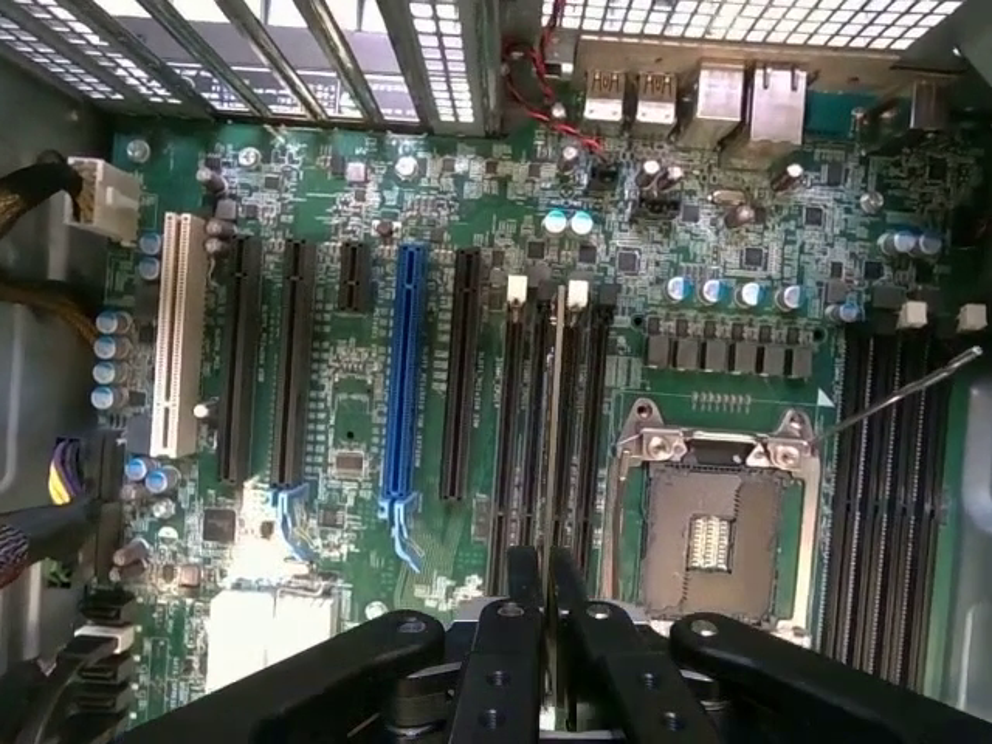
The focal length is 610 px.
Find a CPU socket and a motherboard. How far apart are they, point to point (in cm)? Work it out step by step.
CPU socket: pixel (710, 521), depth ≈ 22.3 cm
Motherboard: pixel (372, 234), depth ≈ 22.5 cm
Gap across the image ≈ 16.3 cm
Depth gap = 22.5 − 22.3 = 0.2 cm
Distance = √(gap across the image² + depth gap²) = √(16.3² + 0.2²) = 16.3 cm
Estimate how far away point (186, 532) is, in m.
0.228
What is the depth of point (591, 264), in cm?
22.4
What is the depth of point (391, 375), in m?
0.216
